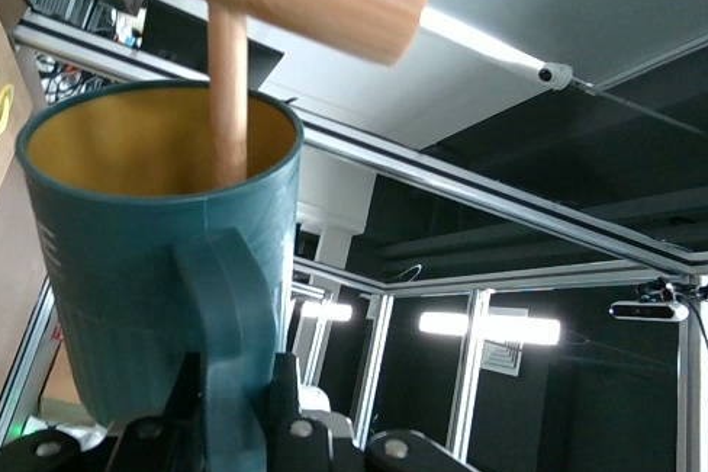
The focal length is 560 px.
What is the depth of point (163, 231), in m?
0.124
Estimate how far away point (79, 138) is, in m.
0.168
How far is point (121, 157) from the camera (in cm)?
18.3
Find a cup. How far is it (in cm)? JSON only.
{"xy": [169, 266], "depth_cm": 12.9}
